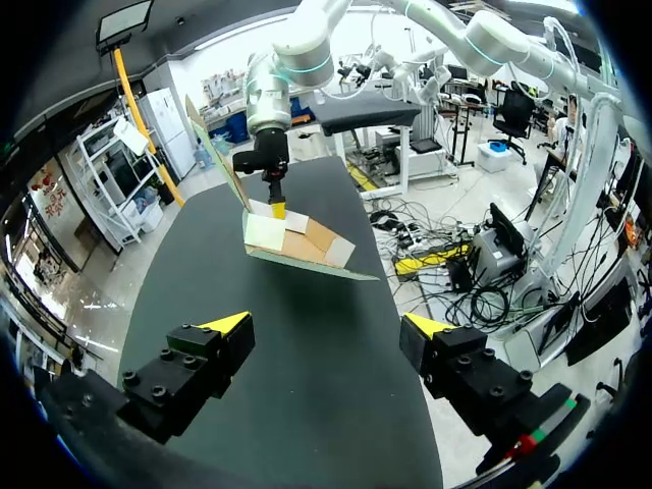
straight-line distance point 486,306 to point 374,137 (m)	2.196
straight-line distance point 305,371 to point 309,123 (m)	4.357
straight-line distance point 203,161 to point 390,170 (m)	3.187
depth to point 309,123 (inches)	151.2
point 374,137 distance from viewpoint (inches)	92.4
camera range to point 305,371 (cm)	27.8
